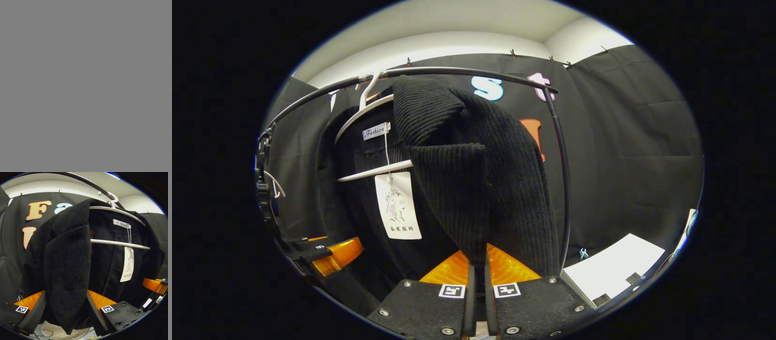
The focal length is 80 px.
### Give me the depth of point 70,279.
94 millimeters.

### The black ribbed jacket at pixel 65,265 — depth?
95 millimeters.

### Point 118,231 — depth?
149 millimeters.

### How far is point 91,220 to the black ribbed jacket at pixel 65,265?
127 millimeters.

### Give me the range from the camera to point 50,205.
617 millimeters.

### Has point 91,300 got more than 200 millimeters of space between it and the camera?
No.

